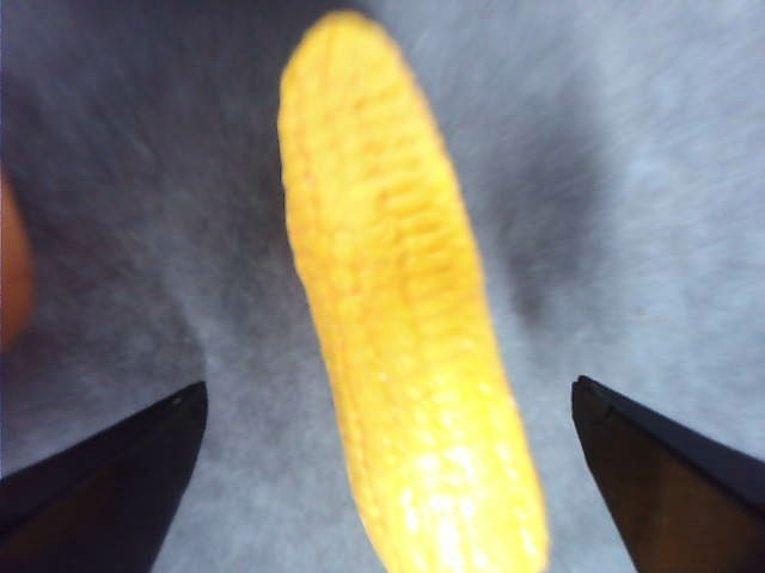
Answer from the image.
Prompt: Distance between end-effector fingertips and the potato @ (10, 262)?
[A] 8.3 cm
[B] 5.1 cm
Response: A

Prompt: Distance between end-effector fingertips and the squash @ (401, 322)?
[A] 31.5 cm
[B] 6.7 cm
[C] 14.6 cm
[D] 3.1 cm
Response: D

